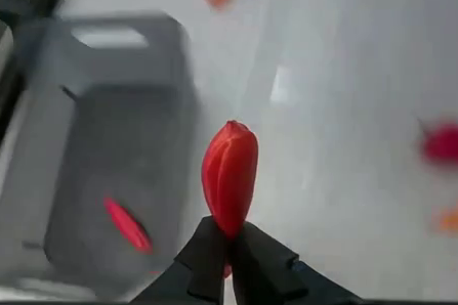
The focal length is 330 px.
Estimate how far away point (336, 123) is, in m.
0.26
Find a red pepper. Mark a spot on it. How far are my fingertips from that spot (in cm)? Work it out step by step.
Where the fingertips would meet: at (227, 238), depth ≈ 11.0 cm
Red pepper: at (231, 155), depth ≈ 9.6 cm
Ahead = object depth - fingertip depth = 9.6 - 11.0 = -1.4 cm
Right of the fingertips ≈ 0.0 cm
Down from the fingertips ≈ -2.6 cm
Total distance = √(ahead² + right² + down²) = √((-1.4)² + 0.0² + (-2.6)²) = 3.0 cm
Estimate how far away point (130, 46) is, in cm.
26.6
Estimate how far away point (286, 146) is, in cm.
26.7
